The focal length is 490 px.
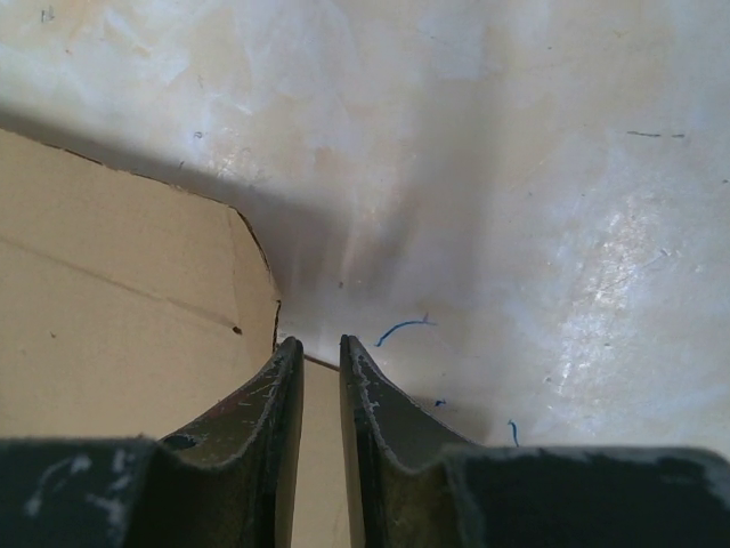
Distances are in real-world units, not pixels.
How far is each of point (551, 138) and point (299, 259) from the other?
81 mm

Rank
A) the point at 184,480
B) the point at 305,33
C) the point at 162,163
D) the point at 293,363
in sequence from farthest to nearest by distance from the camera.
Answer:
the point at 162,163 > the point at 305,33 > the point at 293,363 > the point at 184,480

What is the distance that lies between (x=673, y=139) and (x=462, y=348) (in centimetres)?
7.8

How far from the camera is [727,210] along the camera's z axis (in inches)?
4.97

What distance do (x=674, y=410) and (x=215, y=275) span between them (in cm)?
14.6

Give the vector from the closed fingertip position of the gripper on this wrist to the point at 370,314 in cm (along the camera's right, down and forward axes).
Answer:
(1.5, -0.9, 1.0)

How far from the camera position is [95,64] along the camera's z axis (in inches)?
6.15

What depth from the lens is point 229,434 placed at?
76 mm

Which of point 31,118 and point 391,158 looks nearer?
point 391,158

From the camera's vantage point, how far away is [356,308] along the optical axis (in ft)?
0.520

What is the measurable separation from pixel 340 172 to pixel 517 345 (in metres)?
0.073

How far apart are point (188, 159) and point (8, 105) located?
0.076 metres

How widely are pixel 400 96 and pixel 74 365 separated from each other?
0.553ft

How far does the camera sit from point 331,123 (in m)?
0.143

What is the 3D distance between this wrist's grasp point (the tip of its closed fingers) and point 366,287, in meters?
0.023

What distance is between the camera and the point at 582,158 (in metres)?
0.131

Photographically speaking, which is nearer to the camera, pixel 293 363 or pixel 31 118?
pixel 293 363

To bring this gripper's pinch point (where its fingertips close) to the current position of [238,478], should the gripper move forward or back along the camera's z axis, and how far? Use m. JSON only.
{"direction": "back", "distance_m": 0.103}

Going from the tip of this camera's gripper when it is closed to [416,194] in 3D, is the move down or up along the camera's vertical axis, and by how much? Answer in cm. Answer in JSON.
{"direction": "up", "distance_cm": 4.4}

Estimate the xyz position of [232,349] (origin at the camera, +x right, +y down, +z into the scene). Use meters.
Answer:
(-0.048, 0.028, 0.177)

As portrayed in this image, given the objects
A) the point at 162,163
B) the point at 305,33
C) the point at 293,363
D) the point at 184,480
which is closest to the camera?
the point at 184,480

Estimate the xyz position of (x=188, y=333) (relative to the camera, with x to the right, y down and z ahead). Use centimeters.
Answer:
(-6.5, 2.2, 17.8)

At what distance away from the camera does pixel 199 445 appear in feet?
0.226

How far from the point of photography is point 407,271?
0.151 m

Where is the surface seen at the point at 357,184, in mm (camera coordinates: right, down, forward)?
(-2, -26, 147)

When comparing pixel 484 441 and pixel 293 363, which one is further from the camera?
pixel 484 441

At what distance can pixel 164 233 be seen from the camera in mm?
167
